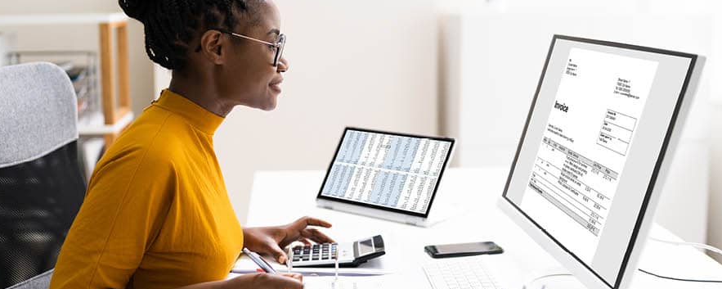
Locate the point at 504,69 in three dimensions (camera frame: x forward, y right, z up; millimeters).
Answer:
(2749, 515, 269)

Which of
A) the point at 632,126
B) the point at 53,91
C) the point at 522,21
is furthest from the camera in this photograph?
the point at 522,21

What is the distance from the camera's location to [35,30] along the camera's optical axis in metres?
2.86

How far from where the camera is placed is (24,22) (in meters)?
2.46

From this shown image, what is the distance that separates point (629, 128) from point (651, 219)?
140 millimetres

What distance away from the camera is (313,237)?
144 cm

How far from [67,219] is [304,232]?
415 millimetres

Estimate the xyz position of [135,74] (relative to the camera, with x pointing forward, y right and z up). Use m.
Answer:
(2.93, -0.85, 0.26)

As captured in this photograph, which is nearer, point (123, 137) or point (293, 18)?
point (123, 137)

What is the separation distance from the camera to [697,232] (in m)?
2.82

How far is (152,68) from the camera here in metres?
2.92

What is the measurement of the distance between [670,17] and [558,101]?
1.70 meters

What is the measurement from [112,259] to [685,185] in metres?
2.39

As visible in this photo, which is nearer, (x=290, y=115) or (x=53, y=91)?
(x=53, y=91)

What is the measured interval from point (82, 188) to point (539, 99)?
841 mm

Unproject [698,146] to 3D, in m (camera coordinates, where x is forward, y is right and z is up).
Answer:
(2.82, 1.25, -0.01)

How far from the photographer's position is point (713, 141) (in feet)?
9.56

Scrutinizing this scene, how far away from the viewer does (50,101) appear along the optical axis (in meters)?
1.30

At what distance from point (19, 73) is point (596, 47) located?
91cm

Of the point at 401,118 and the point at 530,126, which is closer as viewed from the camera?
the point at 530,126

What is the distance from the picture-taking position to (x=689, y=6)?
2.97 metres

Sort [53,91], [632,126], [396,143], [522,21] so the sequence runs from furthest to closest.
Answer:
[522,21], [396,143], [53,91], [632,126]

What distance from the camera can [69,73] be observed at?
8.41 feet
